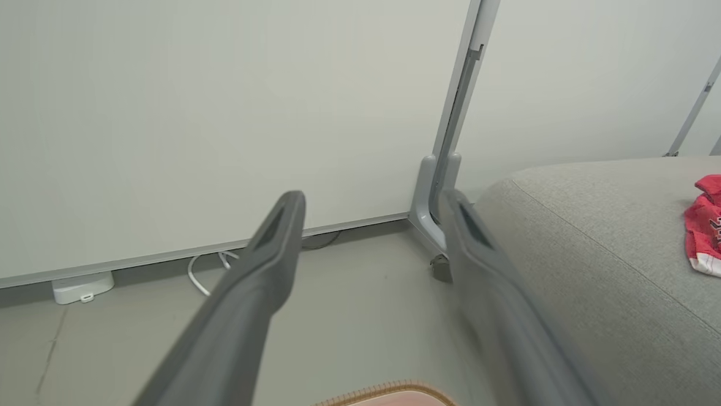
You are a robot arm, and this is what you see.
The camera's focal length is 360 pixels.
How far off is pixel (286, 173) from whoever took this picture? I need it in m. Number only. 0.71
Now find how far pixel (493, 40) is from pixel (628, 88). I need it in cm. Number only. 57
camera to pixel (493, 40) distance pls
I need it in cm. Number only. 73
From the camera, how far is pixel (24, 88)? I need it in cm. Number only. 47
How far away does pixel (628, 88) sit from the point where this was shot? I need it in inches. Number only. 39
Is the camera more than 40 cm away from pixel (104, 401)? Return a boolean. true
